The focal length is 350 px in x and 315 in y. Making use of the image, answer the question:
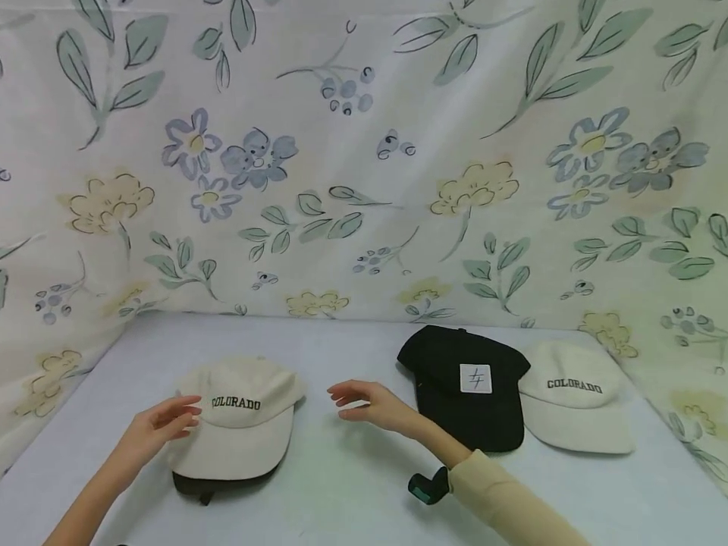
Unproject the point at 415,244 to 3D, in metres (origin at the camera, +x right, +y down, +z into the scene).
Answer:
(0.091, -0.057, 0.652)

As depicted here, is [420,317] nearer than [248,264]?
No

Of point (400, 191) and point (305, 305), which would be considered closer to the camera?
point (400, 191)

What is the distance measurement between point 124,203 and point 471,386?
0.629 meters

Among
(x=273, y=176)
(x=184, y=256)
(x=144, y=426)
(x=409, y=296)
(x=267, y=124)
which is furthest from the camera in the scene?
(x=409, y=296)

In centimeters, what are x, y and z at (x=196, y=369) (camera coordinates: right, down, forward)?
(-29.7, 19.1, 60.6)

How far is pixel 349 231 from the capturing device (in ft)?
2.057

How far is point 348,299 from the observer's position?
75.2 cm

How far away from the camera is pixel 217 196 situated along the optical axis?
1.785ft

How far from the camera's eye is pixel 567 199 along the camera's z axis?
61.8cm

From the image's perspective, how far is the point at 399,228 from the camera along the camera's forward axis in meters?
0.628

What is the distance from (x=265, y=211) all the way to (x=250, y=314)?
0.298 meters

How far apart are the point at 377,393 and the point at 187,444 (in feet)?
0.923

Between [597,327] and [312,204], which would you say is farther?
[597,327]

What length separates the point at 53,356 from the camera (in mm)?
528

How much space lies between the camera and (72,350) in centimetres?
56.0

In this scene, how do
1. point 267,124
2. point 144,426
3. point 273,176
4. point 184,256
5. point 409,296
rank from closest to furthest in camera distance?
point 144,426, point 267,124, point 273,176, point 184,256, point 409,296

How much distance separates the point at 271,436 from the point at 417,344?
1.018 ft

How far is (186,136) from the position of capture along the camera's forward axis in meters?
0.512

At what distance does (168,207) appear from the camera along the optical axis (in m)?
0.564

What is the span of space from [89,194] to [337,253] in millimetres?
403

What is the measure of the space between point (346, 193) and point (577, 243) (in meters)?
0.430

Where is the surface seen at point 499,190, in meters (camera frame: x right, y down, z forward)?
(0.216, -0.147, 0.593)
